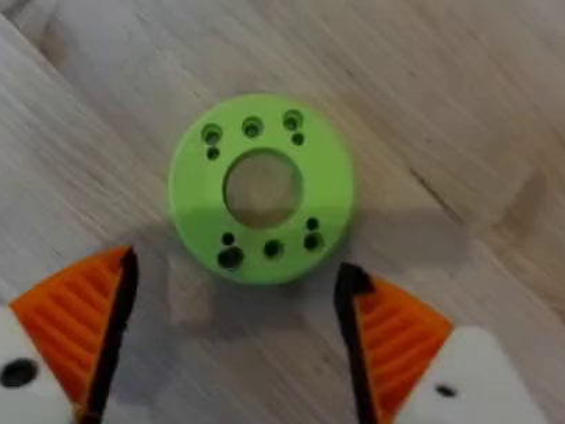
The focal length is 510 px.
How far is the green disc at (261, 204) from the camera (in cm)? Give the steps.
Physical size ≈ 8.7 cm
Opposite edges: (261, 95), (261, 283)
Size in pixels = 283 - 95 = 188 px
Distance = focal length × physical size / size in pixels = 510 × 8.7 / 188 = 23.6 cm
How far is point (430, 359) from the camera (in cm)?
16.4
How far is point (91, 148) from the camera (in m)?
0.254
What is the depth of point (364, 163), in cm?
25.7
